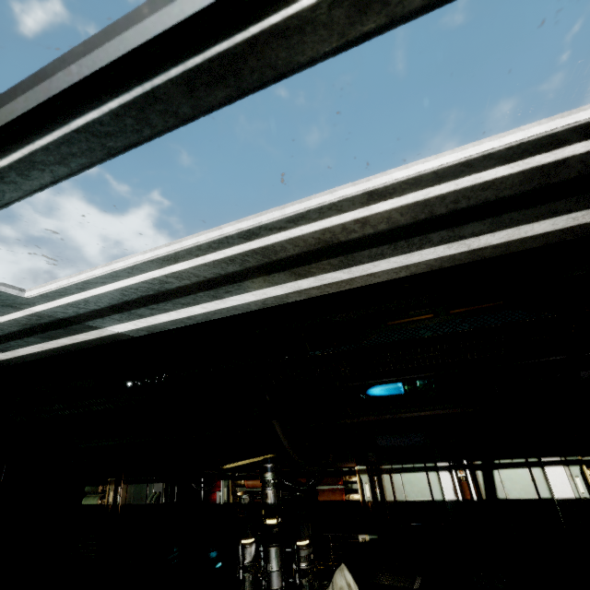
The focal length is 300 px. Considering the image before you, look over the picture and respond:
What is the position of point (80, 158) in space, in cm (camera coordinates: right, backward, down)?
(-37, -51, -24)

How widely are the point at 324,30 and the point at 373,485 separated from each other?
7545mm

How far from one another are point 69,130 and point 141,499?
10.3 metres

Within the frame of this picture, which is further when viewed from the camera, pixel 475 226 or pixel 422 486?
pixel 422 486

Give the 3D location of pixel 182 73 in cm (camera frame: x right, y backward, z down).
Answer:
(-15, -40, -30)

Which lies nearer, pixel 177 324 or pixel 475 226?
pixel 475 226

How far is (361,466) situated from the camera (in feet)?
21.1

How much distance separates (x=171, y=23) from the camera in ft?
1.01

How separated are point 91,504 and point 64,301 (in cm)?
1092

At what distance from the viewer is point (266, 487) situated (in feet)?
18.1

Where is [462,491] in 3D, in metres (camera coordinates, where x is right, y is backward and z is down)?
(3.17, -5.59, 3.73)

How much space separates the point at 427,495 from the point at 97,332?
6.93 meters

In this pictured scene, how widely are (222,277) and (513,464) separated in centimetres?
717

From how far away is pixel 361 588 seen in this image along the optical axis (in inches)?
207

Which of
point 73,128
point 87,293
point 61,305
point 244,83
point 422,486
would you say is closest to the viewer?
point 244,83

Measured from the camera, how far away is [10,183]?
0.54m

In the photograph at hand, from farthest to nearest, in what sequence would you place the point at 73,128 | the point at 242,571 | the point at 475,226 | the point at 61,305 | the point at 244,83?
the point at 242,571 → the point at 61,305 → the point at 475,226 → the point at 73,128 → the point at 244,83

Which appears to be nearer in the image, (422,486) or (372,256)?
(372,256)

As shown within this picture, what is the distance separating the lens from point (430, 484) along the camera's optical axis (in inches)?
234

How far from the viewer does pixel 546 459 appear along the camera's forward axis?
5.45 m

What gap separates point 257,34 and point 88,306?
1069 millimetres

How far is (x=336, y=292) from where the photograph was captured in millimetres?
1176

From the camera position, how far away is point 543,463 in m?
5.44
